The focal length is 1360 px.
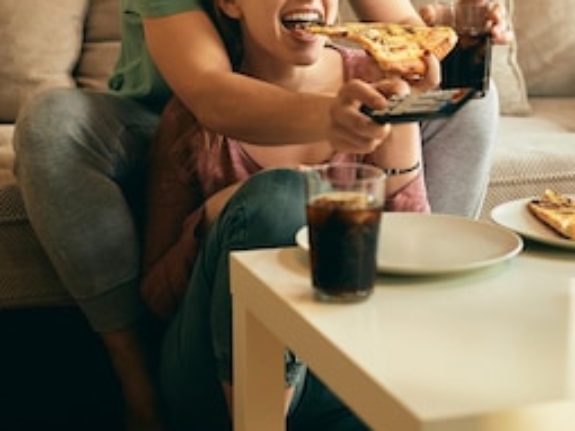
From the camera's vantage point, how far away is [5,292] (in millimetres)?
2192

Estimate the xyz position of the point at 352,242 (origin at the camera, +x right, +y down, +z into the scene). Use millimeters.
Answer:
(63, 26, 1341)

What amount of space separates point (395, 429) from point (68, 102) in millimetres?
1155

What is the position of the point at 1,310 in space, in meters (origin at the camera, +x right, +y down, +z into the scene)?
(-0.47, 0.16, 2.21)

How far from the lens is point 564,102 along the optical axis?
294 cm

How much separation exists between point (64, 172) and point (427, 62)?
0.62 meters

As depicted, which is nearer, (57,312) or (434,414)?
(434,414)

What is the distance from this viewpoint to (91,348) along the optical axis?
89.6 inches

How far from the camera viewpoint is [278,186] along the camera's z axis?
1692 mm

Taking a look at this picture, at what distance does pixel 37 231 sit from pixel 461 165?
0.67 metres

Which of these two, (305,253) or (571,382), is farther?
(305,253)

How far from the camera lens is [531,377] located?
3.85ft

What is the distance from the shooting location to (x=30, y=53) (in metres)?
2.73

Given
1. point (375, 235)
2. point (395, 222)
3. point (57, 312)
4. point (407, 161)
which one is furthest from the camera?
point (57, 312)

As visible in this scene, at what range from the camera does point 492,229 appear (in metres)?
1.57

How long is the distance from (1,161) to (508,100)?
1080mm

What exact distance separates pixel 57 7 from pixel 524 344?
176 centimetres

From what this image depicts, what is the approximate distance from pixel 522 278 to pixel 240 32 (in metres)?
0.72

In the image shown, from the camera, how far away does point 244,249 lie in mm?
1699

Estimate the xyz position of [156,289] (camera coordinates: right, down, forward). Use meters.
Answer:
(-0.20, 0.11, 2.04)

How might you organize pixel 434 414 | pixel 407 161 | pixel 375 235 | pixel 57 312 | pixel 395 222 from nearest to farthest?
pixel 434 414 < pixel 375 235 < pixel 395 222 < pixel 407 161 < pixel 57 312

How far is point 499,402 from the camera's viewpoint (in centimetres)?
111
